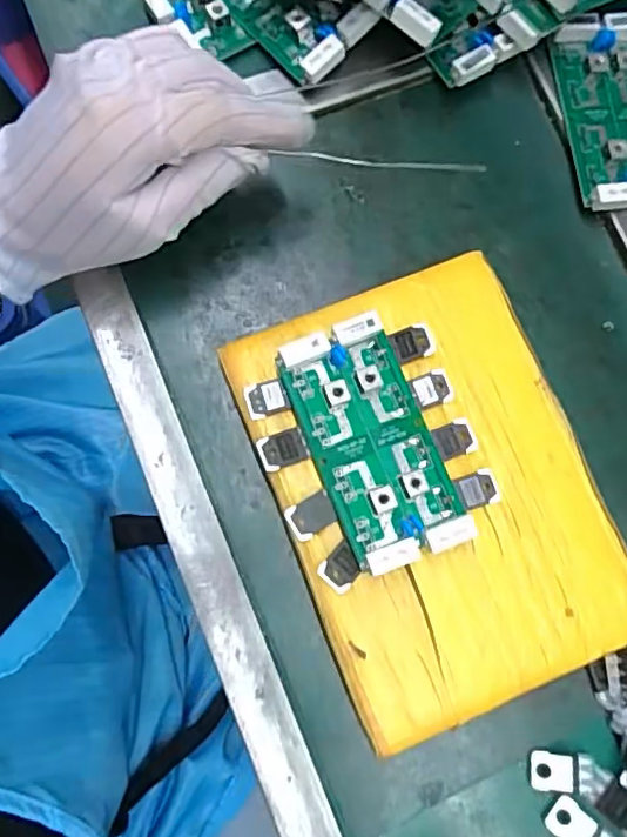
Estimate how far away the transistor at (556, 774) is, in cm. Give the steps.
Opposite edges: (528, 771), (578, 771)
Actual span ≈ 2.2 cm
Span in pixels = 578 - 528 = 50 px
Focal length ≈ 650 px
Depth = focal length * actual span / span in pixels = 650 * 2.2 / 50 = 28.6 cm
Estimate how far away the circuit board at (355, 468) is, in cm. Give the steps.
Opposite edges: (312, 332), (411, 564)
Actual span ≈ 11.4 cm
Span in pixels = sqrt((411 - 312)^2 + (564 - 332)^2) = 252 px
Depth = focal length * actual span / span in pixels = 650 * 11.4 / 252 = 29.4 cm
